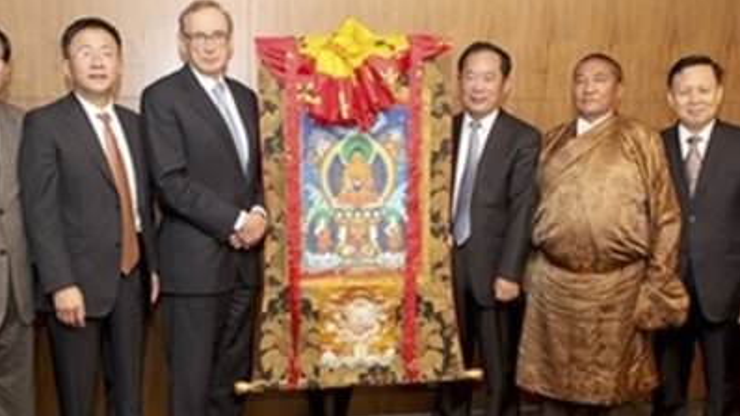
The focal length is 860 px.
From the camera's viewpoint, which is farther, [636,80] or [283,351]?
[636,80]

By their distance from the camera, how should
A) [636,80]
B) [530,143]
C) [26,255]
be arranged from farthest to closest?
[636,80], [530,143], [26,255]

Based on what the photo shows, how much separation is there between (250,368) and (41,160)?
1.15m

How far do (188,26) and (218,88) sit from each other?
0.23 metres

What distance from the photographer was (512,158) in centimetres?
315

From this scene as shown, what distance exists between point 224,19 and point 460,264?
4.08 ft

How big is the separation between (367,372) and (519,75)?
151 cm

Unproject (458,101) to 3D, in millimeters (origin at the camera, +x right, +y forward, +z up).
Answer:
(377, 3719, 457)

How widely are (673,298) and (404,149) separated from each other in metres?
1.07

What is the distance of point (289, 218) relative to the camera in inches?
122

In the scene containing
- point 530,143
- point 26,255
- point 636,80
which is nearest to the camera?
point 26,255

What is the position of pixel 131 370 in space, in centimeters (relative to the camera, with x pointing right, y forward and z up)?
(-81, 287, -55)

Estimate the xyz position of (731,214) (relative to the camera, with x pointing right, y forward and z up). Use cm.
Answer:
(126, 304, -2)

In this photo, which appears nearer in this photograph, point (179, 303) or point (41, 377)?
point (179, 303)

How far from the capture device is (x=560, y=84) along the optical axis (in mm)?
3868

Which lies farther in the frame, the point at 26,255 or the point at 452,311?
the point at 452,311

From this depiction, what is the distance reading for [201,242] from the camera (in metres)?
2.93

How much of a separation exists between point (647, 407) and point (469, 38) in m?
1.91

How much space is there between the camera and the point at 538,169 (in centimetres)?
315

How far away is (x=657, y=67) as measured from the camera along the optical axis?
12.9 feet

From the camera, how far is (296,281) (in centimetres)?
315

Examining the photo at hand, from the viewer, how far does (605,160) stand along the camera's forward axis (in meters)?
2.94

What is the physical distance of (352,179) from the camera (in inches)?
124
